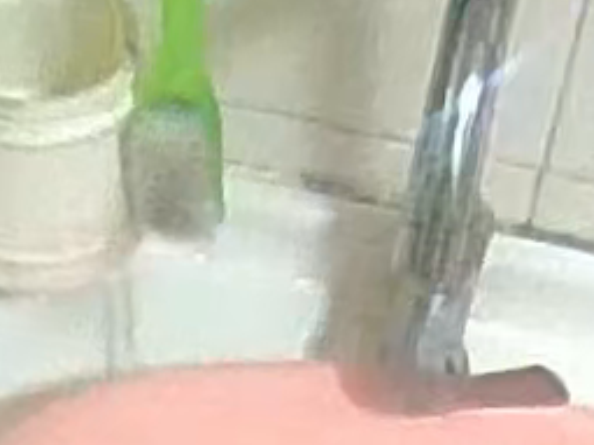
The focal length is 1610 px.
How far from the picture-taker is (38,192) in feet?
2.60

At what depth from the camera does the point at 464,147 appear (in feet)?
1.78

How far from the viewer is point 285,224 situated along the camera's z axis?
0.90 meters

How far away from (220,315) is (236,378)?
6.8cm

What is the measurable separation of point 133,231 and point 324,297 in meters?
0.14

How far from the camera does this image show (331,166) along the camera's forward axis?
88.4cm

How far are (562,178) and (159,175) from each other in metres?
0.22

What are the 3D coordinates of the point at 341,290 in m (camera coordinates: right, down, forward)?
(0.024, 0.037, 0.896)

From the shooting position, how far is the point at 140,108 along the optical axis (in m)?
0.76

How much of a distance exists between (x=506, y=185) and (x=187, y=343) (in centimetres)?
20.1

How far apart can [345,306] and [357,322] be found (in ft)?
0.04

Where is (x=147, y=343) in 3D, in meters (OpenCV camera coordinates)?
(-0.085, 0.069, 0.914)

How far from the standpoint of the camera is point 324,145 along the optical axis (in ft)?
2.89

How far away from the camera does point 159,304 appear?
913mm

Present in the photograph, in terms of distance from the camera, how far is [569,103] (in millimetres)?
829

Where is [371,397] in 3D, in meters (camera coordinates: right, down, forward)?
(0.039, 0.092, 0.847)

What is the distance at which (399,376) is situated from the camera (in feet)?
2.70
